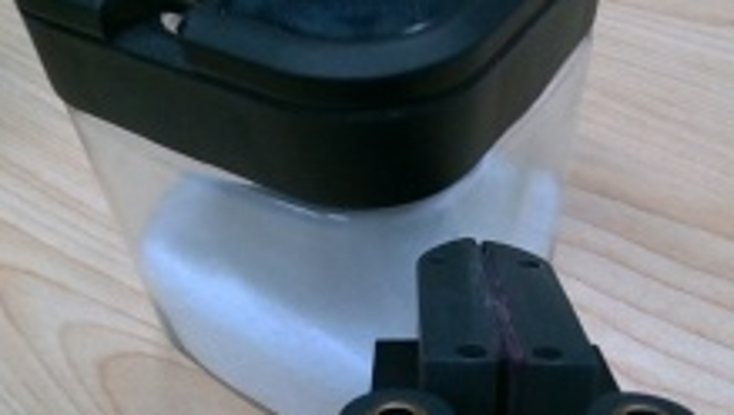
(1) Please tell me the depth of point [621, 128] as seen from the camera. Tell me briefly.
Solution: It's 21.2 cm away.
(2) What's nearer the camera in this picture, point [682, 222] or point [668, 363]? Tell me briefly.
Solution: It looks like point [668, 363] is nearer.
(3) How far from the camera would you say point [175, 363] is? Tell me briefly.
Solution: About 15.8 cm.
